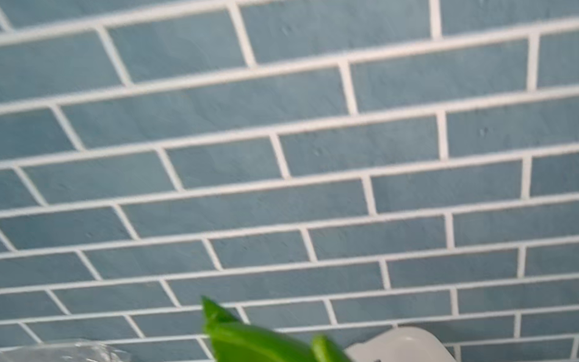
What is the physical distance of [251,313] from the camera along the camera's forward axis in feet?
1.474

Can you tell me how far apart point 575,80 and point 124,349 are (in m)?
0.527

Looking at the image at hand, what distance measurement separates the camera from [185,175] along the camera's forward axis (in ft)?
1.236

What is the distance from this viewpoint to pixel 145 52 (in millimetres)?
332

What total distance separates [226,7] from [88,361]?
1.392 feet

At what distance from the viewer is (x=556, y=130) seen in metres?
0.262

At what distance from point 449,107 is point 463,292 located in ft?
0.555

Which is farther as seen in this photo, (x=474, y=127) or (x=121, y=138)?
(x=121, y=138)

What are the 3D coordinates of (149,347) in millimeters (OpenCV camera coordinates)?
(-156, 183, 512)

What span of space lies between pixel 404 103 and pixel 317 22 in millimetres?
76

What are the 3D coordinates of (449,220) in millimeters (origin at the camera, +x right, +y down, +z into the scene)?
(134, 30, 325)

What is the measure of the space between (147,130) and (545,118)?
11.78 inches

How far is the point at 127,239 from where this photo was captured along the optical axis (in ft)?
1.409

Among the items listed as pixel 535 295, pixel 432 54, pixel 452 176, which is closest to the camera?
pixel 432 54

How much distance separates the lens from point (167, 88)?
34.2 cm

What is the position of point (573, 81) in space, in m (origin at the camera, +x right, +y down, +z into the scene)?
(0.186, -0.063, 0.245)

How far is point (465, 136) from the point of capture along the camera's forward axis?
0.945 feet

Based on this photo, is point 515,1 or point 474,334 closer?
point 515,1

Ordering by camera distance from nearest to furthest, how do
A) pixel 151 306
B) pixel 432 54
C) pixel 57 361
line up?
pixel 432 54
pixel 151 306
pixel 57 361

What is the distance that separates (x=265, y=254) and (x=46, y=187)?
188 mm

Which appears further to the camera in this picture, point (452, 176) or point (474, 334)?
point (474, 334)

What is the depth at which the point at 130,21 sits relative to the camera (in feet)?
1.063

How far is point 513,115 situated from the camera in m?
0.269
